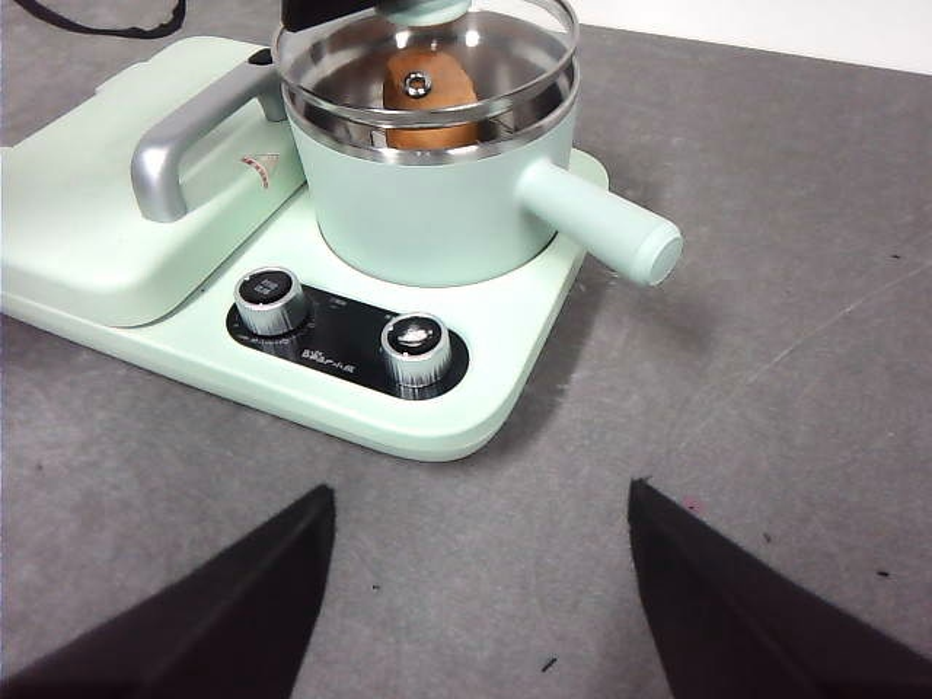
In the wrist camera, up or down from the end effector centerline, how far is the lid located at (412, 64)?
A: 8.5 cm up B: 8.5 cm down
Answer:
A
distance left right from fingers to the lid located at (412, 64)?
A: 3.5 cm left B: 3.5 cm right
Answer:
A
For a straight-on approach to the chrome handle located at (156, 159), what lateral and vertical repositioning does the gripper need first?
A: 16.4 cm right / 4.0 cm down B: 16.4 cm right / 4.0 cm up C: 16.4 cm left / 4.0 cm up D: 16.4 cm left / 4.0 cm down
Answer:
C
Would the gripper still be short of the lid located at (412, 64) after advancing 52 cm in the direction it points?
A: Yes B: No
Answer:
B
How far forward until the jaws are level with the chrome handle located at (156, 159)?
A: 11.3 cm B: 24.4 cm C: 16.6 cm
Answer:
B
